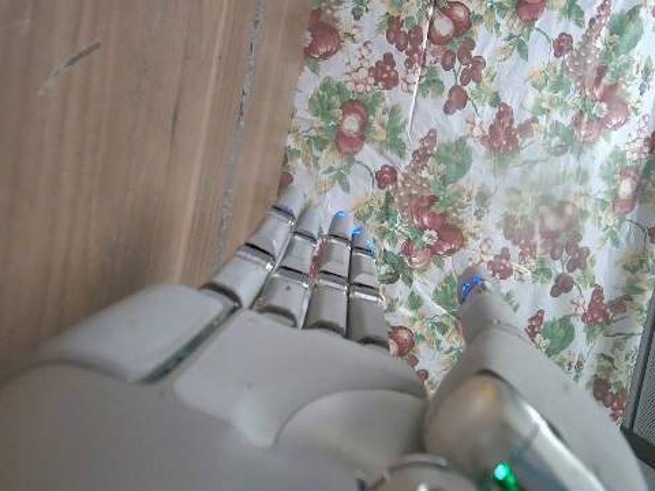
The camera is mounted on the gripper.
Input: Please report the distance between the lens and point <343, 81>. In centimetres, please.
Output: 58.1
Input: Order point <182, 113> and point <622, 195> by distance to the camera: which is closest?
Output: point <182, 113>
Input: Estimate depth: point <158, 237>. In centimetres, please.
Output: 22.1
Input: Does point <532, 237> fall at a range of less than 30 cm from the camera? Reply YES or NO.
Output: NO.
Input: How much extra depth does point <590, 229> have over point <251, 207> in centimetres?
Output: 13.7
